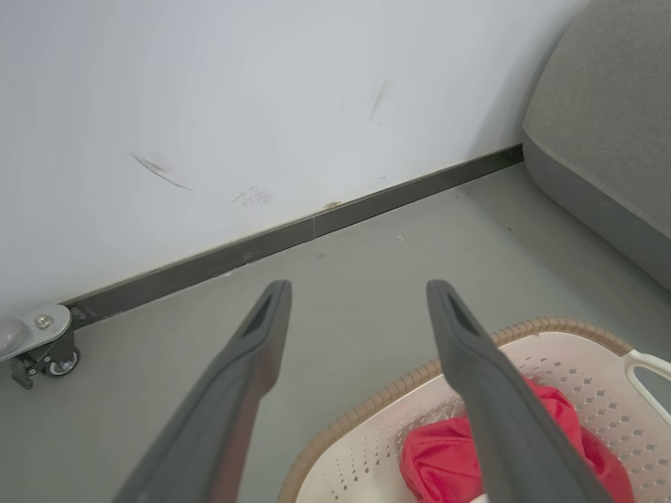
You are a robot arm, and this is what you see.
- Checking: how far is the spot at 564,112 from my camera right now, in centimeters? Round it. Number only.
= 43
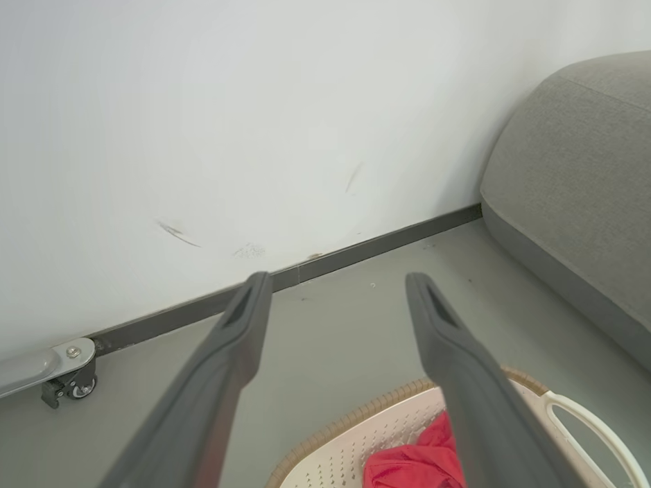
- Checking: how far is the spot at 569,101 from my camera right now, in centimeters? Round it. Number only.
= 42
